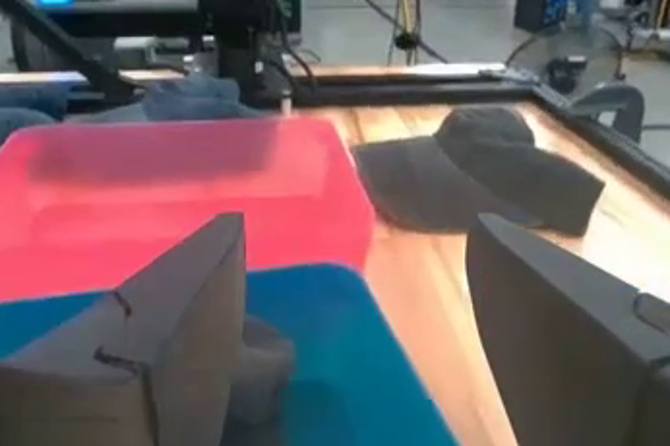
> How far are the gripper fingertips from the grey cap located at 494,175?
(1) 824 mm
(2) 210 mm
(3) 416 mm
3
